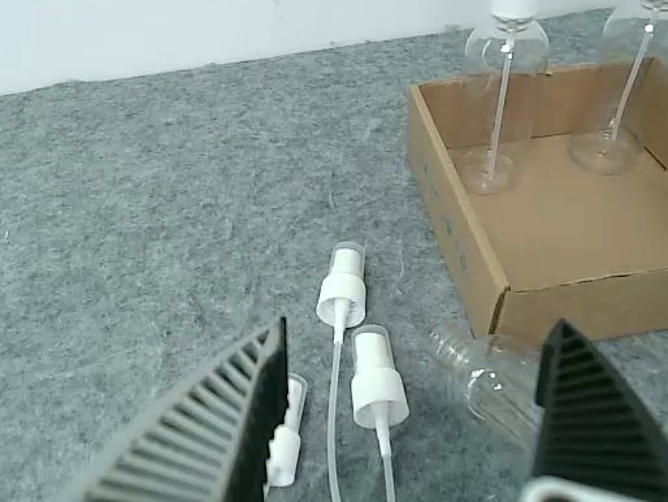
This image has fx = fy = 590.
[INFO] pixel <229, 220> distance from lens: 301 mm
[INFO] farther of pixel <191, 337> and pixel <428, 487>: Pixel <191, 337>
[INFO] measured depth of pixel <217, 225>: 299 mm
